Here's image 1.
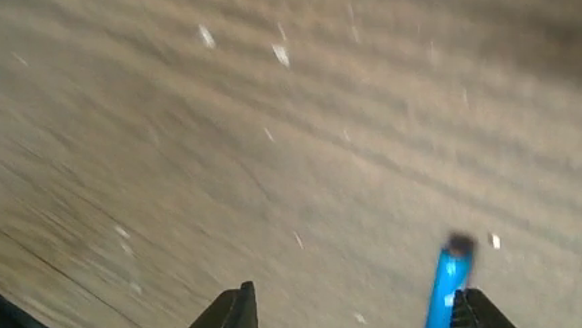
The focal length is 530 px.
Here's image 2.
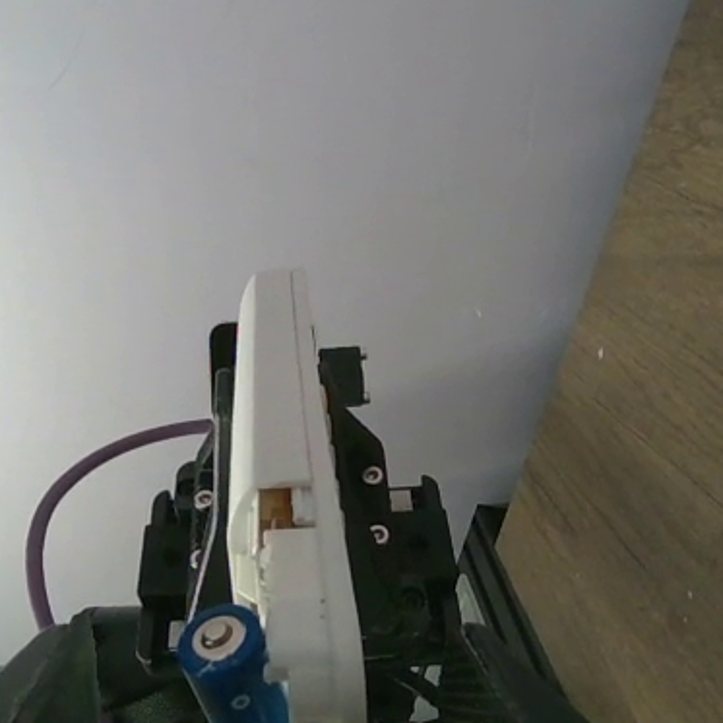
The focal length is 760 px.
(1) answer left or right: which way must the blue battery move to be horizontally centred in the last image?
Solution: right
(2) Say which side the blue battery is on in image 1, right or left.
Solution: right
